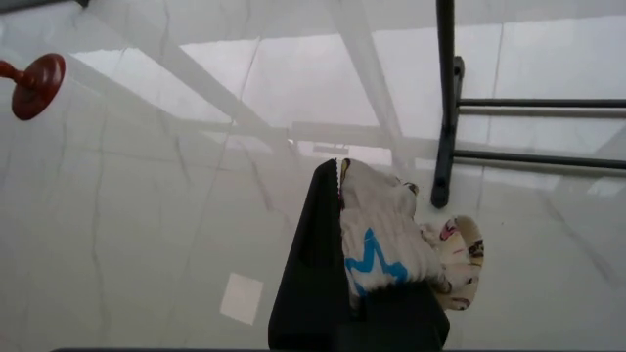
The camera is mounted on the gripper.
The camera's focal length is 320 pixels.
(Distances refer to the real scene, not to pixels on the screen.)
Checking: how far is the spot at 175,112 from the spot at 444,21?
Answer: I get 109.5 cm.
What's the 3D distance the spot at 113,106 to the spot at 214,73?
Answer: Looks like 55.0 cm.
Order the spot at 235,286 and the spot at 520,226 by distance to the camera: which is closest?
Answer: The spot at 520,226 is in front.
Find the depth of the spot at 444,21.
Answer: About 45.8 cm.
How far is the spot at 520,226 away from the spot at 293,192?
Answer: 58.8 cm
Is the spot at 113,106 farther from the camera than the spot at 293,192, or is it the other way around?
Answer: It would be the spot at 113,106.
Looking at this photo, what's the depth of the spot at 175,112?
Answer: Looks like 127.1 cm.
Say the depth of the spot at 214,73.
Answer: Somewhere near 125.5 cm.
